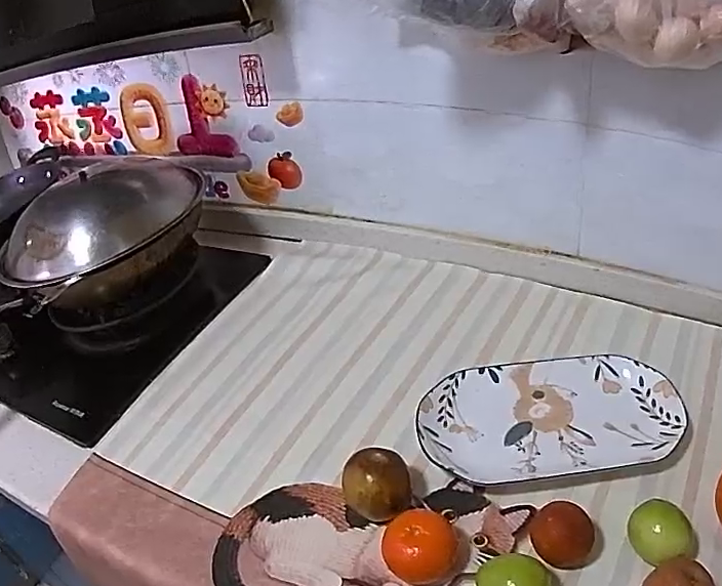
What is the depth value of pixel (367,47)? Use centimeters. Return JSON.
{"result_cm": 76}
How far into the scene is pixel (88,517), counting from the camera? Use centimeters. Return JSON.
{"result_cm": 60}
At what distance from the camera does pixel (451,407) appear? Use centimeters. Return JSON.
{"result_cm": 64}
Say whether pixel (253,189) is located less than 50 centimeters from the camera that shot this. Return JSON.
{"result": false}
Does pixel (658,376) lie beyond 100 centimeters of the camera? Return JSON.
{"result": false}
